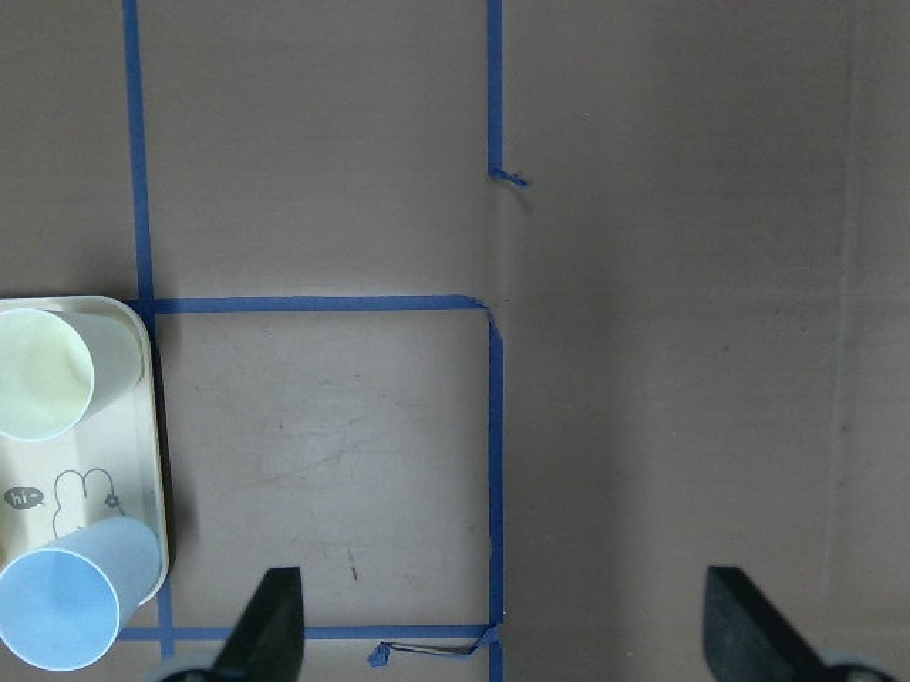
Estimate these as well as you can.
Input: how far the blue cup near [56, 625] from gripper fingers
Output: Looks like 40.0 centimeters.
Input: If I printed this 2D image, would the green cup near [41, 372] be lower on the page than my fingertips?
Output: No.
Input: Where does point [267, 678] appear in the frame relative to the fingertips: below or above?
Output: Point [267, 678] appears below the fingertips in the frame.
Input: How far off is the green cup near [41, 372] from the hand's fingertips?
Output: Looks like 42.6 centimeters.
